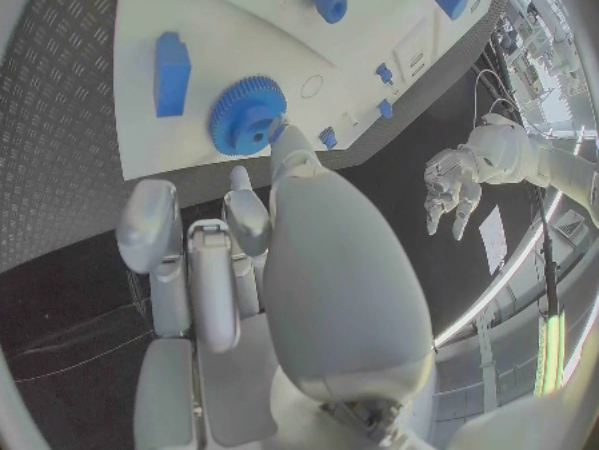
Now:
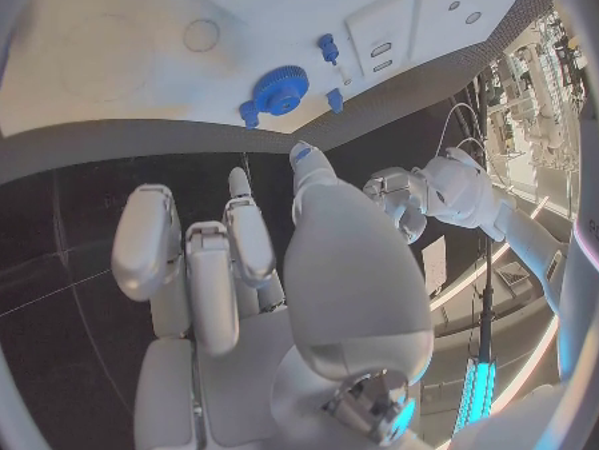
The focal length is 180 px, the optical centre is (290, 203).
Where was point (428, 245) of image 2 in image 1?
[485, 219]
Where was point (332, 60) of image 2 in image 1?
[389, 81]
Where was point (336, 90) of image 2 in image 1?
[385, 100]
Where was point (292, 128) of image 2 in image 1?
[351, 141]
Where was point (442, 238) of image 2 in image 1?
[496, 208]
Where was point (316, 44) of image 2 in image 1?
[376, 73]
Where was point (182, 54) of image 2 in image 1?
[296, 100]
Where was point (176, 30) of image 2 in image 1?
[298, 83]
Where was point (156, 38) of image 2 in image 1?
[284, 90]
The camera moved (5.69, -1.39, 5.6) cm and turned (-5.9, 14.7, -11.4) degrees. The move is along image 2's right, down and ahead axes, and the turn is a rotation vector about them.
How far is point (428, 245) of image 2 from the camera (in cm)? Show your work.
In image 1: (485, 219)
Lens distortion: too large to triangulate
Estimated depth ~ 95.8 cm
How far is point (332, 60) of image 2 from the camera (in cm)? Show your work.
In image 1: (389, 81)
Lens distortion: too large to triangulate
Estimated depth ~ 13.6 cm
